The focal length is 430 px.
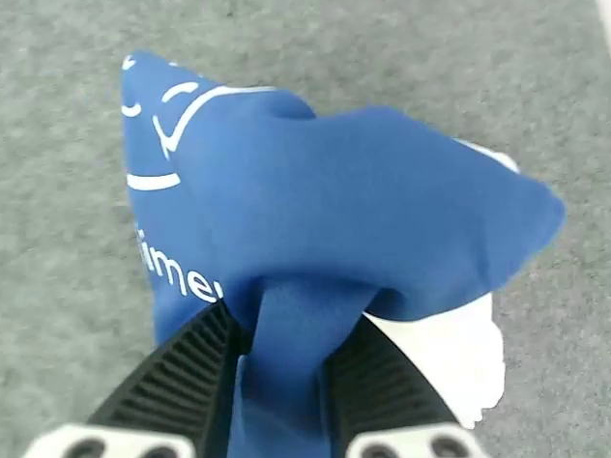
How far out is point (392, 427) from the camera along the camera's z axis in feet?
0.265

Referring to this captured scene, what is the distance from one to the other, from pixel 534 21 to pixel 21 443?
46.7cm

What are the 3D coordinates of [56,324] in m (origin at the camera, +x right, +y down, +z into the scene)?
(-0.145, 0.056, 0.259)

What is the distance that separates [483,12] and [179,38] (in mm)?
238

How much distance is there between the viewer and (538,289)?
324mm

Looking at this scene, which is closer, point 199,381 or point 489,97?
point 199,381

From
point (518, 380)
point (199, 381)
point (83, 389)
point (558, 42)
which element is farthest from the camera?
point (558, 42)

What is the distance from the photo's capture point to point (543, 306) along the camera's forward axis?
0.323 m

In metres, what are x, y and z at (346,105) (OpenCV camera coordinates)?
(0.030, -0.089, 0.314)

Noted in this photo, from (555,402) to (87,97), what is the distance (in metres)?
0.384

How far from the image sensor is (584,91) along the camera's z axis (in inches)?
14.00

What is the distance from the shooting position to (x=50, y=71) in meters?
0.278

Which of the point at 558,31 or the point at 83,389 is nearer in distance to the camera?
the point at 83,389

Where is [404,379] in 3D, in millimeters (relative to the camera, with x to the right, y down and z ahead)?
(21, 33, 94)

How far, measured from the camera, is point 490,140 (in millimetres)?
332

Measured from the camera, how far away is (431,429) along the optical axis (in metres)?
0.077

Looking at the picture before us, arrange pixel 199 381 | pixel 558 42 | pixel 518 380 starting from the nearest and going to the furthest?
pixel 199 381
pixel 518 380
pixel 558 42

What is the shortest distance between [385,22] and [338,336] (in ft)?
0.960

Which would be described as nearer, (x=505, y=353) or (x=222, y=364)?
(x=222, y=364)

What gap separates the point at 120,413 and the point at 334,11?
315 millimetres

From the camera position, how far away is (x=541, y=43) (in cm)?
35.5

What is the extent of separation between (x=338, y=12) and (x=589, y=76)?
21.7 centimetres

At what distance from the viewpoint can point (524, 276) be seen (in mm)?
323
